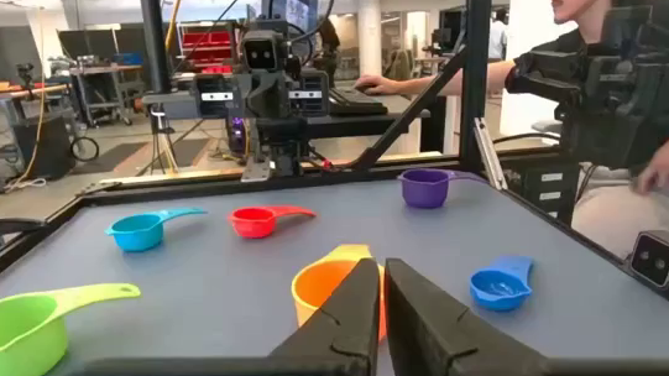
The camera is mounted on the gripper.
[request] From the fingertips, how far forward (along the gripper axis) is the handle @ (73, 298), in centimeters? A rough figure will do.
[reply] Around 20 centimeters forward.
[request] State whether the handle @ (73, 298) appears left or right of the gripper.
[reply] The answer is left.
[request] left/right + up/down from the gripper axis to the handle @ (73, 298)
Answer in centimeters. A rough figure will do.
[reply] Go 25 centimeters left and 14 centimeters down.
